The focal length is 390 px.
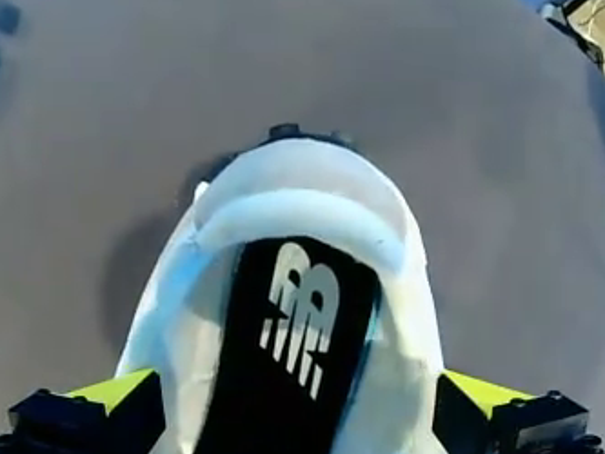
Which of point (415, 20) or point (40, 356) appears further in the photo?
point (415, 20)

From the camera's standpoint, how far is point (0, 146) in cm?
18.5

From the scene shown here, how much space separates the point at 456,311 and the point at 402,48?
154mm

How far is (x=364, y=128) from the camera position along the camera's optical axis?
0.199m

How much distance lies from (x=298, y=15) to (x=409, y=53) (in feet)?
0.226

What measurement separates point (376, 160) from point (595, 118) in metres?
0.179

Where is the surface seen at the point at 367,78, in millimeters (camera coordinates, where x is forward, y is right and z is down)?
(202, 37, -83)

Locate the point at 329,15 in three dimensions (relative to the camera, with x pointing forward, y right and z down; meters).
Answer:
(0.203, 0.016, -0.126)

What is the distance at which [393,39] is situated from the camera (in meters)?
0.205

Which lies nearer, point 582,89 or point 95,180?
point 95,180

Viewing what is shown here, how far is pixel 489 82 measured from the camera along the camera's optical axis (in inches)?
8.14

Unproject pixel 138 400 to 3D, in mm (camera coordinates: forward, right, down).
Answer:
(84, -41, 44)

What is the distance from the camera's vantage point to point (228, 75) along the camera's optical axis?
19.7cm

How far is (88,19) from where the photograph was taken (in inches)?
7.65

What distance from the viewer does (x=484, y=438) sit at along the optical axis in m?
0.070

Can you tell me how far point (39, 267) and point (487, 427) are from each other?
22.4 cm

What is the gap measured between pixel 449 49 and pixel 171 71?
16.6cm

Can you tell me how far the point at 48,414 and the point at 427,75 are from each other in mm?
230

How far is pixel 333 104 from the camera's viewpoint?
0.199 m

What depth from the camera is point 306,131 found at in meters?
0.196
